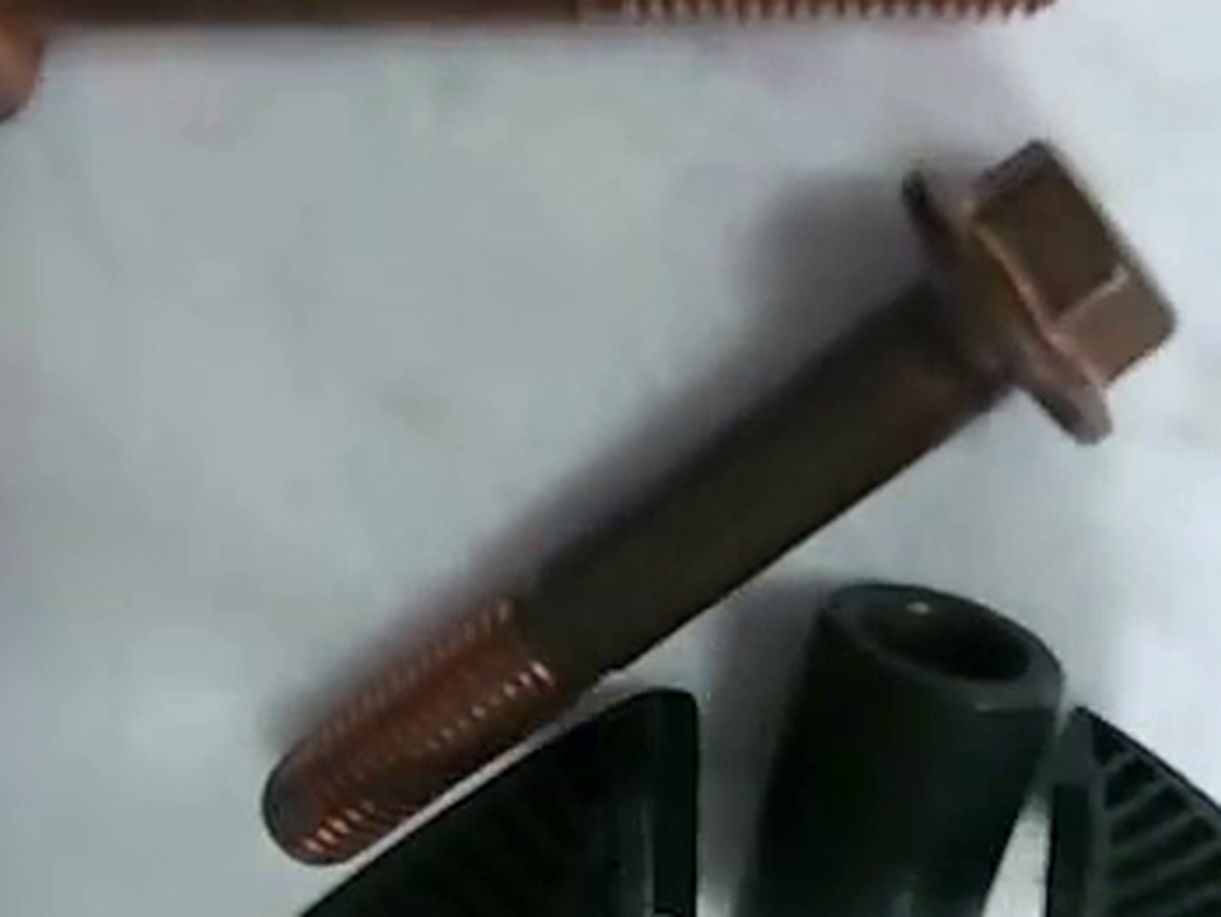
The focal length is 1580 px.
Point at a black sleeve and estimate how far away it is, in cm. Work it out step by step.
Position in the image: (890, 845)
Endpoints: (761, 811), (993, 877)
Size in the image = sqrt((993 - 761)^2 + (877 - 811)^2) = 241 px
True size: about 1.9 cm
Depth = focal length * true size / size in the image = 1580 * 1.9 / 241 = 12.5 cm
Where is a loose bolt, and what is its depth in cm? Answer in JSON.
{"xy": [736, 509], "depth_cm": 11.6}
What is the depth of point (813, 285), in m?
0.12
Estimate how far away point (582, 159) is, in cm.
11.6
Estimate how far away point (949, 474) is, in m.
0.12
